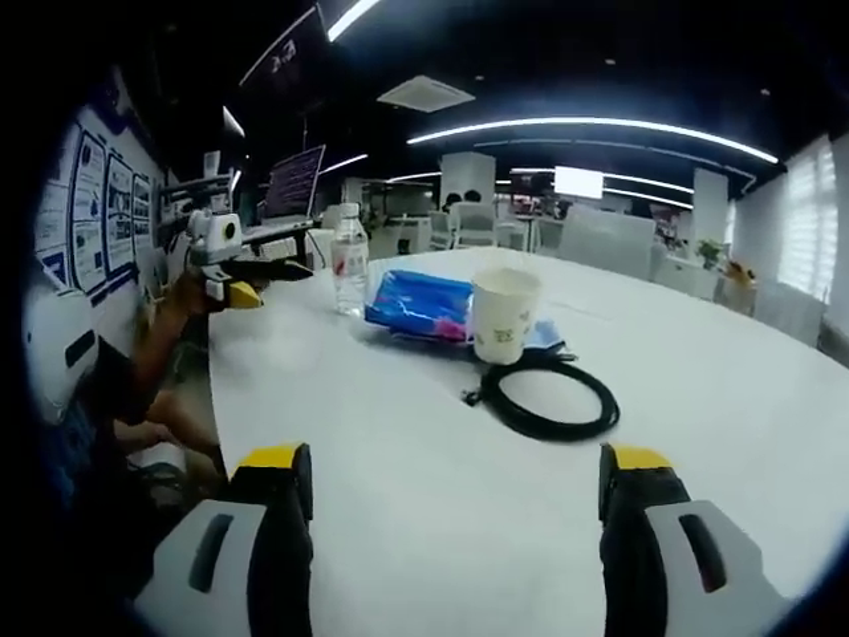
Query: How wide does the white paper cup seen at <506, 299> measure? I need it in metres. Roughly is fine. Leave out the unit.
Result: 0.06
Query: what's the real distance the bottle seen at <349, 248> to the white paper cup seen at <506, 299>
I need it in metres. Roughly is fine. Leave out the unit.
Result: 0.27
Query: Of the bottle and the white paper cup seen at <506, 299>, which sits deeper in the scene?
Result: bottle
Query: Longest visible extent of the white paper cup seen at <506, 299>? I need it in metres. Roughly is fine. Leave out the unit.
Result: 0.10
